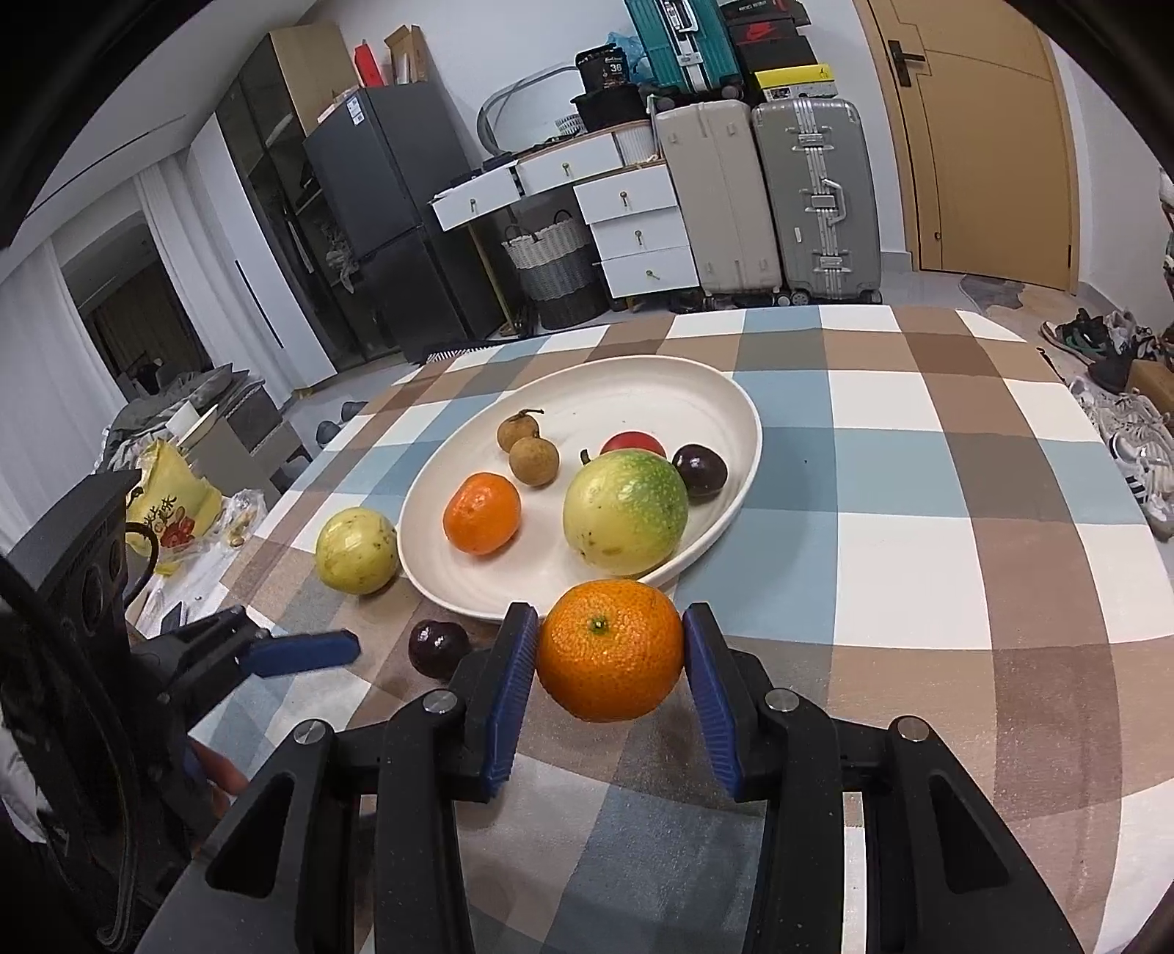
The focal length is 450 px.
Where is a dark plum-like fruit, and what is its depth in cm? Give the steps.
Pixel: (698, 465)
Edges: (690, 444), (714, 495)
Size in pixels = sqrt((714 - 690)**2 + (495 - 444)**2) = 56 px
Physical size ~ 2.6 cm
Distance from the camera = focal length * physical size / size in pixels = 450 * 2.6 / 56 = 20.9 cm
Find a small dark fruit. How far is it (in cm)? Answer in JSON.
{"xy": [438, 647], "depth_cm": 17.0}
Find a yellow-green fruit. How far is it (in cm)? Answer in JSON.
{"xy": [356, 558], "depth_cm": 21.1}
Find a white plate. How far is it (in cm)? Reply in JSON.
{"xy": [674, 398], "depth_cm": 27.0}
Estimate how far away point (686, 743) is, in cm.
13.5
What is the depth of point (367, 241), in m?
1.665
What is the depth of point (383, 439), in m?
0.399
